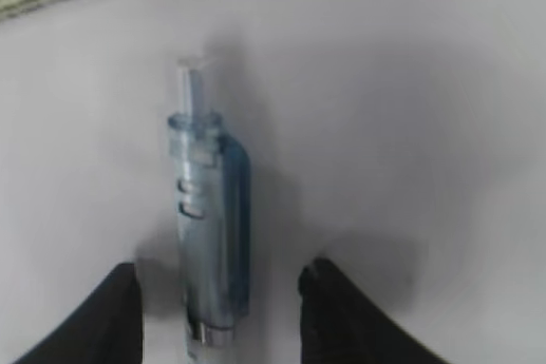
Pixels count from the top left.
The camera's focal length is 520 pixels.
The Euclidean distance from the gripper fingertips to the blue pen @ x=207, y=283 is 12 millimetres.
